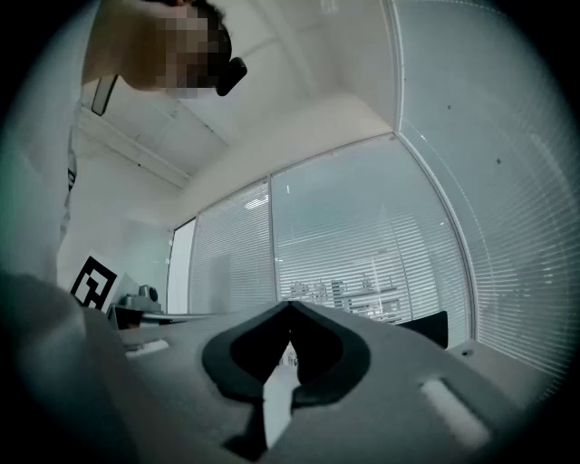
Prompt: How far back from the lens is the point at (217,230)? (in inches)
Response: Roughly 51.2 in from the viewpoint.

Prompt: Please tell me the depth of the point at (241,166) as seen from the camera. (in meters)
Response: It's 1.420 m away.

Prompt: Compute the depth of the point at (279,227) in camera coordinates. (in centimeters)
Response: Maybe 100.4 cm.

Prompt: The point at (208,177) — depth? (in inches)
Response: The point at (208,177) sits about 66.6 in away.

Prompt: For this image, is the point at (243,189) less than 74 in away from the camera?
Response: yes

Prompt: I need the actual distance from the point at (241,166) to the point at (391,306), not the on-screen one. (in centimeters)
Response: They're about 179.6 cm apart.

